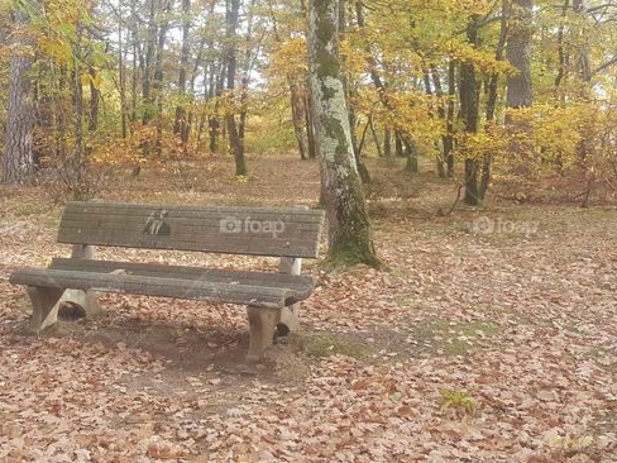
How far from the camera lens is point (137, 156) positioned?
16466mm

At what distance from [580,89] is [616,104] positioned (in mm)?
3562

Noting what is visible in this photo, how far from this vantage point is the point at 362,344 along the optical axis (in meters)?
5.84

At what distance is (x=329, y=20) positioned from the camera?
7543 mm

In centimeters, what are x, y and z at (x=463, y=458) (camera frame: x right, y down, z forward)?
(86, 129, 392)

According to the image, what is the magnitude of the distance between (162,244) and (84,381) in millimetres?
1475

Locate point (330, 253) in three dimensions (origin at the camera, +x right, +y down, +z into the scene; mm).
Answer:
(248, 263, 8065)

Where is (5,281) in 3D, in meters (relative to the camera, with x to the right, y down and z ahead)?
(-3.50, 0.59, 7.13)

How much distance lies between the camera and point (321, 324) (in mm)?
6207

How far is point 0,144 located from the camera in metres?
15.0

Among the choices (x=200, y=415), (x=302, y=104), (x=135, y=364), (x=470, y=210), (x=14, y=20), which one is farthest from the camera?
(x=302, y=104)

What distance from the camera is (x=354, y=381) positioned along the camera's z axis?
197 inches

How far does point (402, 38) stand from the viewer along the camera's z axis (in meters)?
12.8

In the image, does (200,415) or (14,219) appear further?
(14,219)

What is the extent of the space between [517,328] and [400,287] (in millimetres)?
1431

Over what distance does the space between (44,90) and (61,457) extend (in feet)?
45.4

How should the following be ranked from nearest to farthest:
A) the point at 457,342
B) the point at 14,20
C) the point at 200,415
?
the point at 200,415 → the point at 457,342 → the point at 14,20

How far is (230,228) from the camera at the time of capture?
18.8ft

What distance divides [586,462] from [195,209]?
11.7ft

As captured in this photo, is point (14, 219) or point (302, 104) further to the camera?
point (302, 104)

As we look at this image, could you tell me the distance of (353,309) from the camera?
673 cm

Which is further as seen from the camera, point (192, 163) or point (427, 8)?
point (192, 163)

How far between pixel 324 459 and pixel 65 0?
3.99 m
